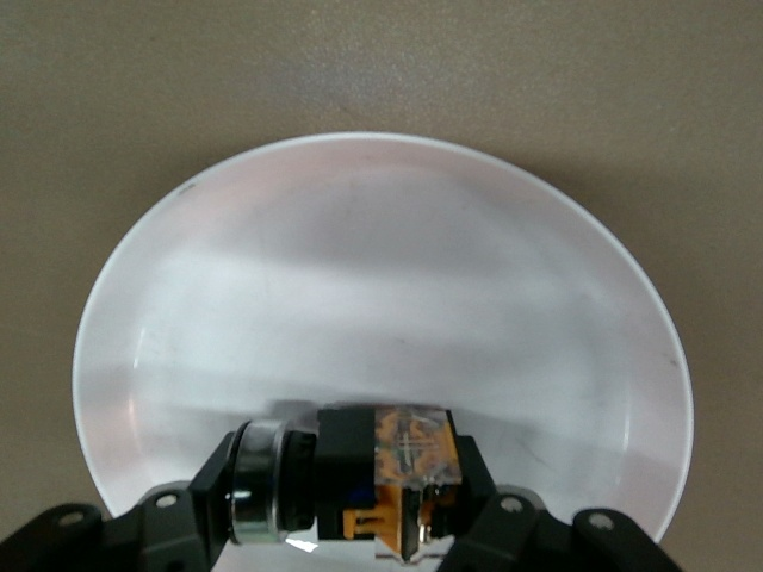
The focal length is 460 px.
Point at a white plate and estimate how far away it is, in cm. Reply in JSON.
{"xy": [346, 267], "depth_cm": 14.1}
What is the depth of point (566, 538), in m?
0.105
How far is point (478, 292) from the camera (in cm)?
13.9
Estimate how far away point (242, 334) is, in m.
0.152
